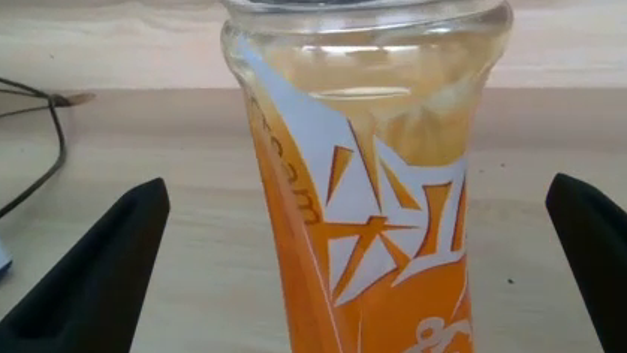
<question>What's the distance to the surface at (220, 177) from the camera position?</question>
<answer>About 0.400 meters.</answer>
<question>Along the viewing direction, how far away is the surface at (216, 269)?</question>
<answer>About 0.299 meters.</answer>
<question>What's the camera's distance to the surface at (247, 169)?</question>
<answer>About 0.405 meters.</answer>
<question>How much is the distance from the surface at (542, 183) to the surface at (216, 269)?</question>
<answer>About 0.229 meters.</answer>
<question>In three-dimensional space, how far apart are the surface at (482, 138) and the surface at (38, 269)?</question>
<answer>About 0.342 meters.</answer>
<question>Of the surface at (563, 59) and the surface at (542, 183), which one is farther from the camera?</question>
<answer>The surface at (563, 59).</answer>
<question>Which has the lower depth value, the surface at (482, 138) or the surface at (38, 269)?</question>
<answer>The surface at (38, 269).</answer>
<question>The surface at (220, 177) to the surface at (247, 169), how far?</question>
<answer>About 0.022 meters.</answer>
